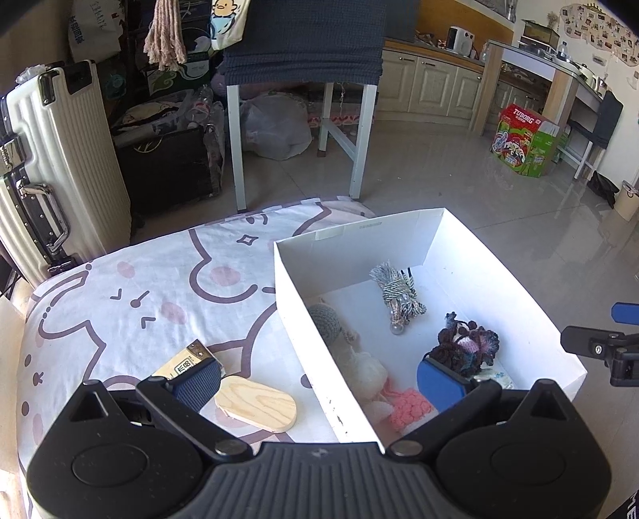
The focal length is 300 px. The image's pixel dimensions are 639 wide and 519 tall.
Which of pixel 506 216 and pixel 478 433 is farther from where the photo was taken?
pixel 506 216

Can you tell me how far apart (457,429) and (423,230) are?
390 millimetres

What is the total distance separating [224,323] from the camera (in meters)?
0.379

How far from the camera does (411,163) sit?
1.120m

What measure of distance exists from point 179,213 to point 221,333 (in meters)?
0.582

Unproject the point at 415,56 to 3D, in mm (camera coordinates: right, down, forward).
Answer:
(528, -1293, 1196)

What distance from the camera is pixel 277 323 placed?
0.385 m

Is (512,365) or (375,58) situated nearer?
(512,365)

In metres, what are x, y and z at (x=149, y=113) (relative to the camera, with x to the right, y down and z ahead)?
(-0.556, -0.587, 0.736)

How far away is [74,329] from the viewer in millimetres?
346

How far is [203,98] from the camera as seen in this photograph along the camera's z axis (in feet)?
2.634

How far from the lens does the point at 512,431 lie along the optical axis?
0.058 meters

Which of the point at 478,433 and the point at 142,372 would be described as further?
the point at 142,372

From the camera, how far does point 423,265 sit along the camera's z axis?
1.561 feet

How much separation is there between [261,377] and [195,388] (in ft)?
0.774

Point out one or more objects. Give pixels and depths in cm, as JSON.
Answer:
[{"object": "wooden block", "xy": [256, 404], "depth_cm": 29.2}]

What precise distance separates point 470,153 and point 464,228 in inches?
51.59

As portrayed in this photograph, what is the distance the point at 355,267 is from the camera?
0.408 metres
